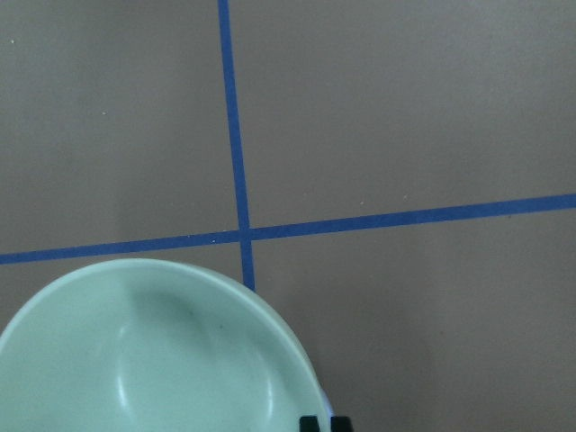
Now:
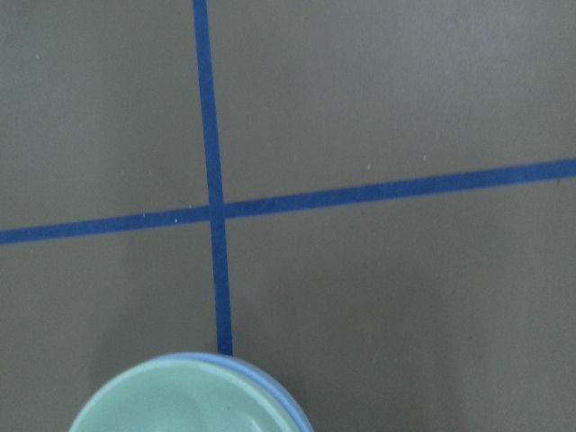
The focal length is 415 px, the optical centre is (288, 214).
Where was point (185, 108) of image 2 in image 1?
[220, 153]
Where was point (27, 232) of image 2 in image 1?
[99, 248]
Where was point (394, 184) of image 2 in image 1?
[382, 217]
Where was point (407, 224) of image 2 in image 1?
[391, 248]
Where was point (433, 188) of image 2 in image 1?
[412, 220]
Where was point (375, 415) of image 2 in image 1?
[365, 393]
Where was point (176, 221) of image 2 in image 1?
[214, 242]
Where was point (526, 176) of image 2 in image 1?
[484, 212]
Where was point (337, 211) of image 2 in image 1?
[337, 237]
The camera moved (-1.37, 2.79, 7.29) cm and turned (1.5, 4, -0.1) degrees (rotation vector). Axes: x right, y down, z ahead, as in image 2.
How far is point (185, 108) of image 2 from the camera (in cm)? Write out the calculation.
Match in image 1: (220, 153)
Lens distortion: small
Without the rotation = (220, 153) rotated by (-1.5, -4, 0.1) degrees = (190, 163)
Shift in y = 163 − 108 = 55 px
Pixels from centre = 163 − 214 = -51 px
Depth = (focal length × move down − pixels from centre × move ahead) ÷ shift = (415 × 2.79 − (-51) × 7.29) ÷ 55 = (1157.85 − (-371.79)) ÷ 55 = 1529.64 ÷ 55 = 27.8 cm
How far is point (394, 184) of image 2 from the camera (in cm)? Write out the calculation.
Match in image 1: (382, 217)
Lens distortion: small
Without the rotation = (382, 217) rotated by (-1.5, -4, 0.1) degrees = (352, 228)
Shift in y = 228 − 184 = 44 px
Pixels from centre = 228 − 214 = 14 px
Depth = (focal length × move down − pixels from centre × move ahead) ÷ shift = (415 × 2.79 − 14 × 7.29) ÷ 44 = (1157.85 − 102.06) ÷ 44 = 1055.79 ÷ 44 = 24.0 cm
